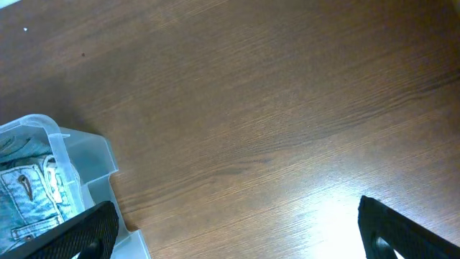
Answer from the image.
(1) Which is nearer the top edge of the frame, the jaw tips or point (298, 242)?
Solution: The jaw tips are nearer the top of the frame than point (298, 242).
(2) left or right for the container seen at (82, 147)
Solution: For the container seen at (82, 147), it's left.
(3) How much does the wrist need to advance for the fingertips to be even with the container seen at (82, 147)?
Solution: About 19.3 centimetres along the axis.
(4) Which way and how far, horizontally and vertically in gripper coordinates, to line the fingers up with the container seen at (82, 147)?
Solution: It's 19.2 centimetres left and 7.8 centimetres down.
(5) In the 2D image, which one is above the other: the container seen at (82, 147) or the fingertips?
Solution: The container seen at (82, 147) appears above the fingertips in the 2D image.
